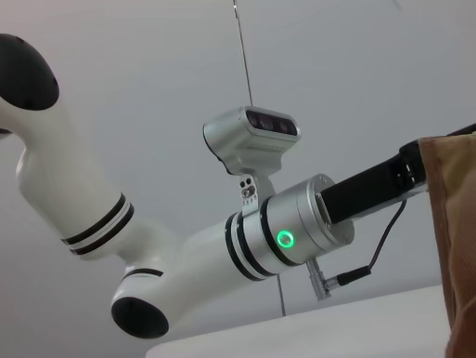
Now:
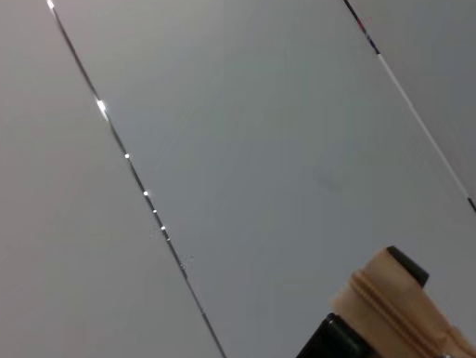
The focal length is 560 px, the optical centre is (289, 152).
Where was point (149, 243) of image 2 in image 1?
out of view
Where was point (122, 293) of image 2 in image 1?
[182, 25]
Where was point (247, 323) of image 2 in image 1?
[279, 93]
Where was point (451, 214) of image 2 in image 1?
out of view
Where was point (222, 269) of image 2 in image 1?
[273, 40]
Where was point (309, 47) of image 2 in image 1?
out of view
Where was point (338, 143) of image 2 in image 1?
out of view
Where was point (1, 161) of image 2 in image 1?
out of view
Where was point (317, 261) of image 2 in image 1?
[357, 66]
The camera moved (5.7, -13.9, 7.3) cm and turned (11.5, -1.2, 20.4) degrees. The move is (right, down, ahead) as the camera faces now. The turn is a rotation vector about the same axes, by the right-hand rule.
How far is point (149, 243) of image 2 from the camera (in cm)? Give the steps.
In image 1: out of view, so can't triangulate
Depth by eye ≈ 74.1 cm
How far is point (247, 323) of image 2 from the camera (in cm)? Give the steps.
In image 1: (279, 93)
Lens distortion: small
With the camera's turn undone = (279, 93) rotated by (-11.5, 1.2, -20.4) degrees = (290, 209)
Shift in y = 209 − 323 = -114 px
Pixels from centre = 209 − 152 = 57 px
Depth = (focal length × move down − pixels from centre × move ahead) / shift = (560 × (-13.9) − 57 × 7.3) / (-114) = (-7784 − 416.1) / (-114) = -8200.1 / (-114) = 71.9 cm
